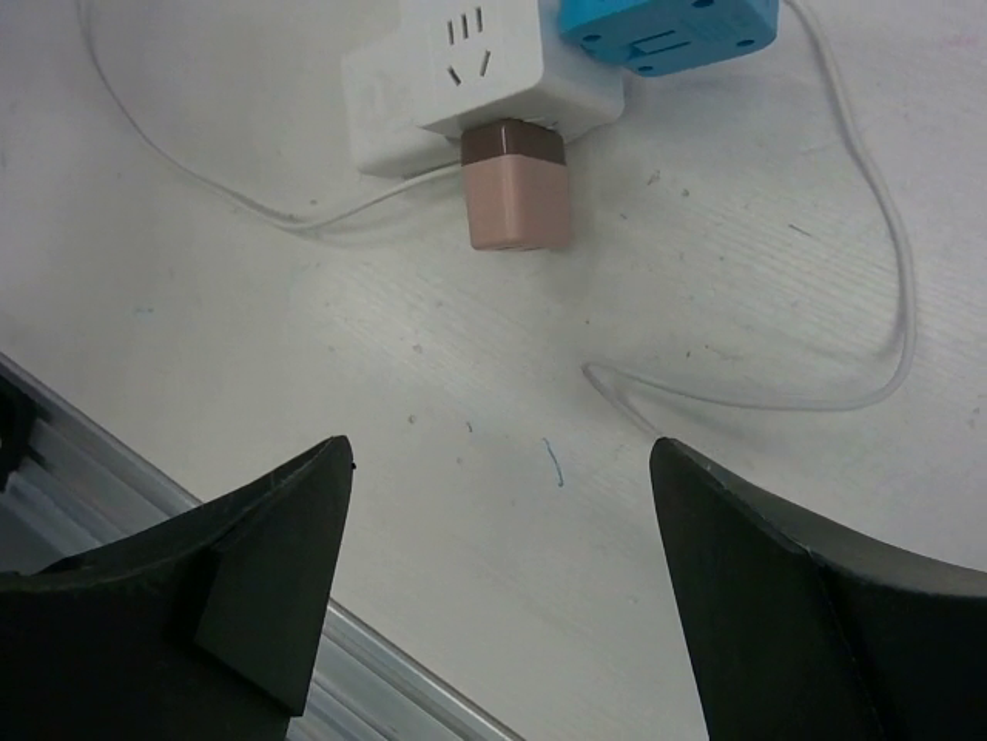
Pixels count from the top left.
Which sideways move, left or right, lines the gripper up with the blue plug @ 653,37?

Right

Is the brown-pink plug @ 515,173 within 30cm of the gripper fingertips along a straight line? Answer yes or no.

Yes

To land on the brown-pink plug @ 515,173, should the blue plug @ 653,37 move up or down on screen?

Down

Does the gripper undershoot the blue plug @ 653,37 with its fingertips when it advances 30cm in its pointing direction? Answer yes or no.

No

